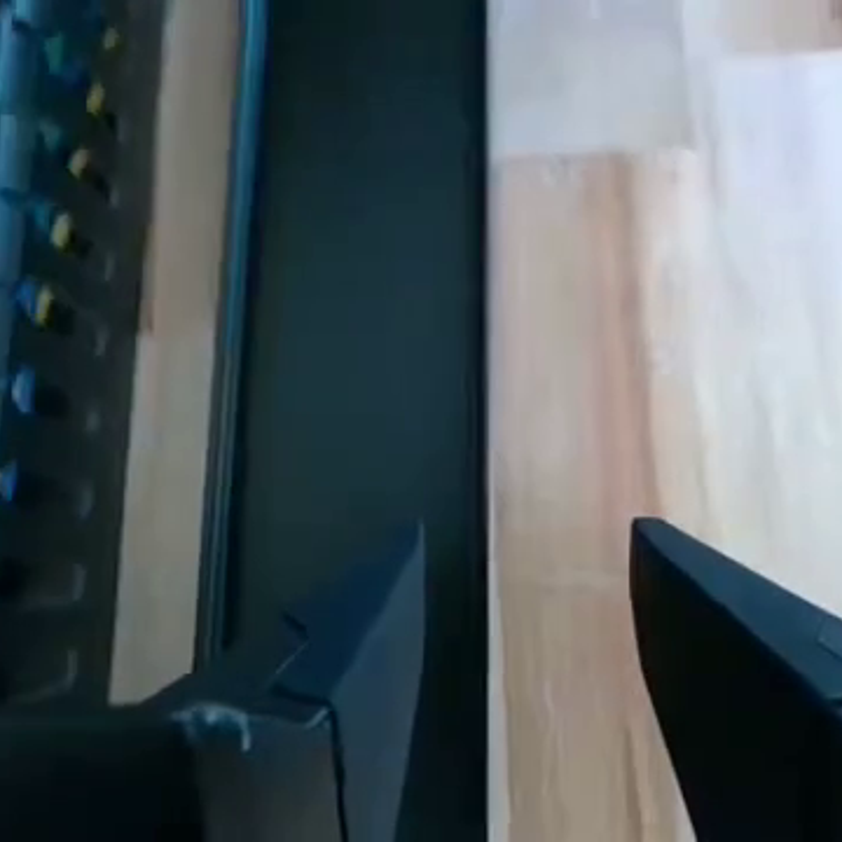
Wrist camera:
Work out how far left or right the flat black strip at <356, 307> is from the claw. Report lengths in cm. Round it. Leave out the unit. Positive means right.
-3
